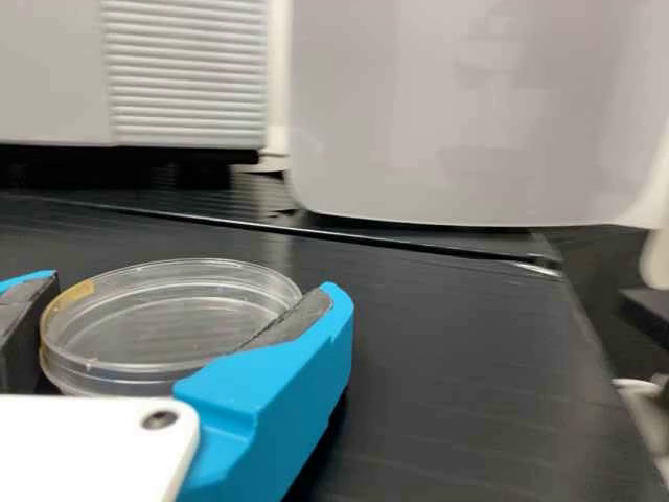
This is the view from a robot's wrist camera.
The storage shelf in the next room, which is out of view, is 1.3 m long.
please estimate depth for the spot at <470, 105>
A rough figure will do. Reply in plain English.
The depth is 31 centimeters.
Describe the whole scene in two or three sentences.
A gripper with blue and dark grey fingers is positioned around a clear, shallow round dish on a black surface. Behind it stand a pale object with horizontal ridges and a large, smooth greyish-white object with rounded lower corners. The background is somewhat blurry.
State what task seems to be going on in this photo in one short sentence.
A gripper seems to be grasping or placing a clear round dish on a dark surface.
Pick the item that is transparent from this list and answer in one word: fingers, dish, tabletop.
Dish
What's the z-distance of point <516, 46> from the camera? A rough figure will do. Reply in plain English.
I'd estimate 29 centimeters.
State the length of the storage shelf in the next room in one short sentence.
The storage shelf is 1.3 m long.
